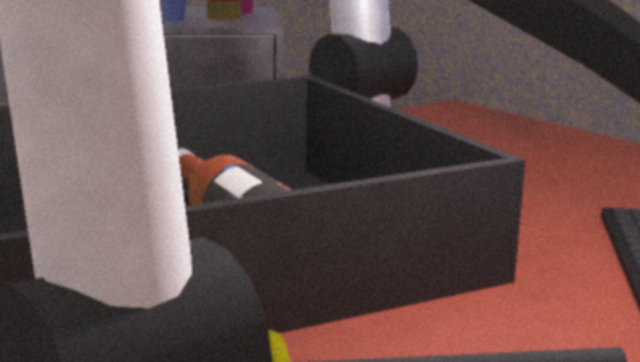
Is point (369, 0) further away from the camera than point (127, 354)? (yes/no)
yes

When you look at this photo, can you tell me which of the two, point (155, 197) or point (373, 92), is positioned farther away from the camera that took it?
point (373, 92)

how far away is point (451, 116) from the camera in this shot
about 160 cm

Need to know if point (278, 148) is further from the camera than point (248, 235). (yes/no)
yes

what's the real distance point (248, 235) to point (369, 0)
about 53 cm

